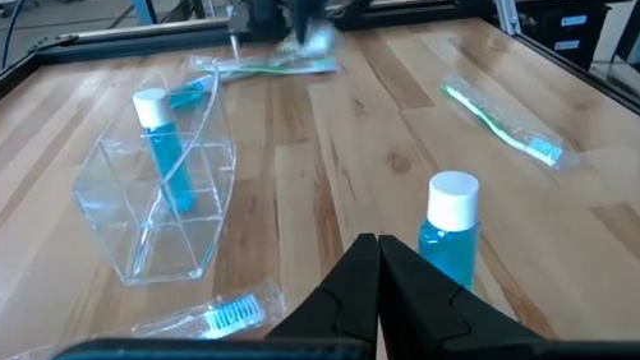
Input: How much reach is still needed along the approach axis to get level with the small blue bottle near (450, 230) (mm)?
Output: About 88 millimeters
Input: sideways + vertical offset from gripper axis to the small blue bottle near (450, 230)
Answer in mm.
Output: 45 millimeters right / 33 millimeters down
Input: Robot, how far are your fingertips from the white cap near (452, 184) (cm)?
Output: About 10.6 centimeters
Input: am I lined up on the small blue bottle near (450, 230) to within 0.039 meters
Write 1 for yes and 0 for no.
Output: 0
